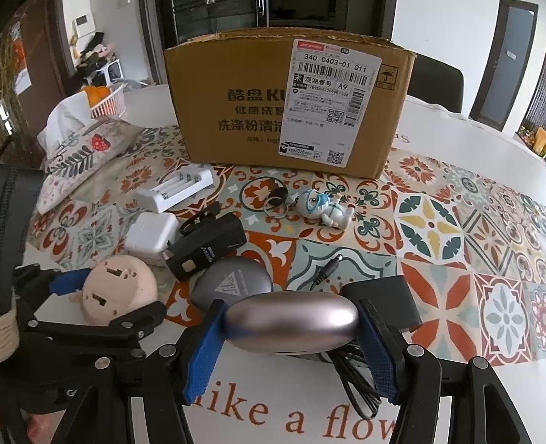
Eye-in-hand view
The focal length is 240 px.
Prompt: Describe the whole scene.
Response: A table with a colourful floral-tile pattern holds a scattered group of small items, including dark and white objects and a clear one with bluish parts. A cardboard box with a large white label stands at the back of the table. Black gripper parts with blue pieces and round, pale pinkish-tan pads reach in from the bottom and left, and chairs and a doorway are visible in the background.

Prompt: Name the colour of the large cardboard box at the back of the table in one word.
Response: Brown

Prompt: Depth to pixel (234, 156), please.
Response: 10.5 inches

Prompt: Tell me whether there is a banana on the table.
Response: No, there is no banana on the table.

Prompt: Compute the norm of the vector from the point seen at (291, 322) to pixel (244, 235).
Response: 4.8 inches

